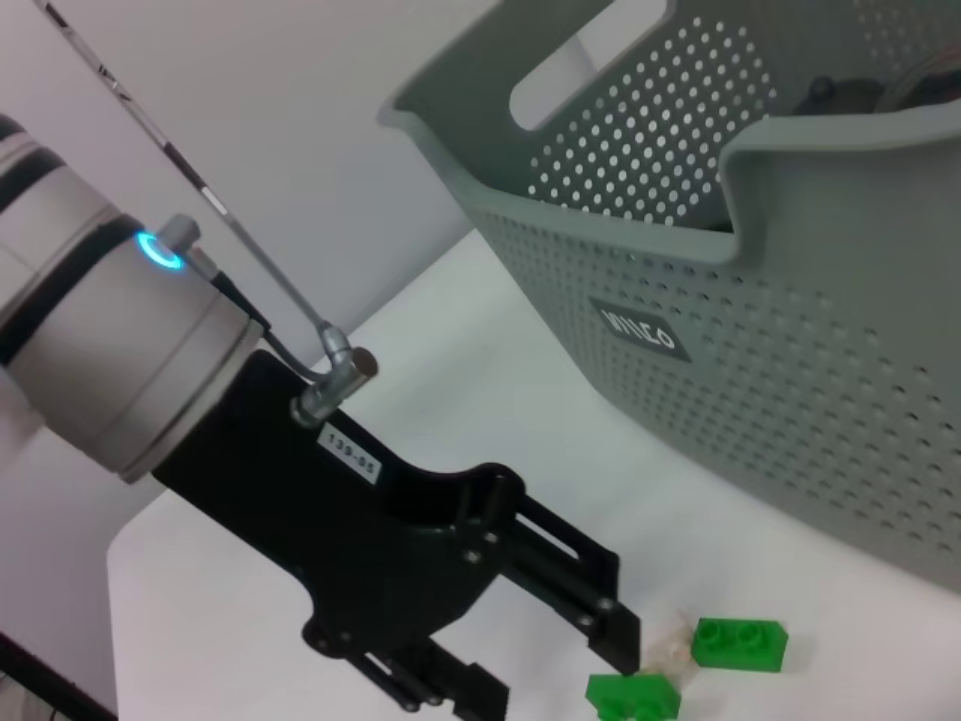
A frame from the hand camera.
In real life, the small green block at (726, 645) is about three centimetres long.
